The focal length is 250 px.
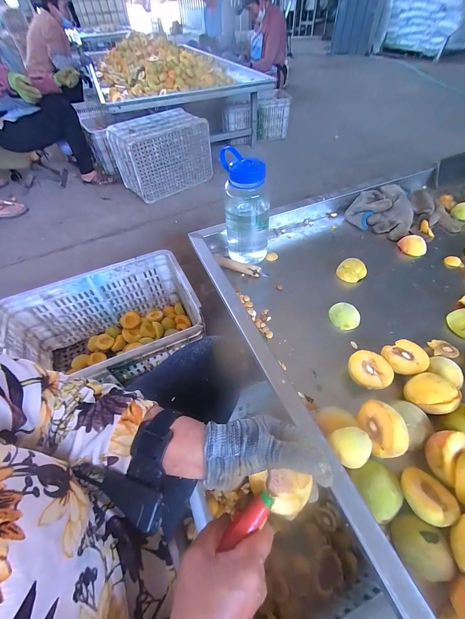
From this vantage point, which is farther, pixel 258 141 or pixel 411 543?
pixel 258 141

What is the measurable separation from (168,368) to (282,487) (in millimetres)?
265

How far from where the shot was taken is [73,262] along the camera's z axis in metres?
1.316

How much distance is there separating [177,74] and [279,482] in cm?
214.2

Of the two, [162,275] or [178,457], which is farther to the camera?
[162,275]

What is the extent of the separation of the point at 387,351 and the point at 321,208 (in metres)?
0.420

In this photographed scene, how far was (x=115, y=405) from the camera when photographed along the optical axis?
0.895 feet

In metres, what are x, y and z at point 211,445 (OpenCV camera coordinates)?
(-0.020, 0.133, 0.246)

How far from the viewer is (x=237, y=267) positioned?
56.7 cm

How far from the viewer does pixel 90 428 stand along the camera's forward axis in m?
0.261

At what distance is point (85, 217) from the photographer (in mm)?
1494

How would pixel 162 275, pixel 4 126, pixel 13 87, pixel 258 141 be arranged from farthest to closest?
pixel 258 141 > pixel 4 126 > pixel 13 87 > pixel 162 275

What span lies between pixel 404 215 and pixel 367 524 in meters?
0.661

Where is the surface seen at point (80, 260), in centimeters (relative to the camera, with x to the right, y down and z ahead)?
(-79.5, -25.5, 132.4)

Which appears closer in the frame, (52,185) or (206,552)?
(206,552)

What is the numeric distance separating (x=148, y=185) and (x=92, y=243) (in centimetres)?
48.4

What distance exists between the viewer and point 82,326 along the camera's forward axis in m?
0.898

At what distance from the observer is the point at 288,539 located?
0.468m

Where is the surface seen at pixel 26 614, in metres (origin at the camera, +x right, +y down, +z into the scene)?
(-0.119, 0.176, 0.146)

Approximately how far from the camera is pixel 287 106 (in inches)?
74.87

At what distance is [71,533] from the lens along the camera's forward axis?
201mm

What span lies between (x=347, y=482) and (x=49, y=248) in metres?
1.607

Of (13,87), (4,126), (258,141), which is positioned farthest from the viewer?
(258,141)
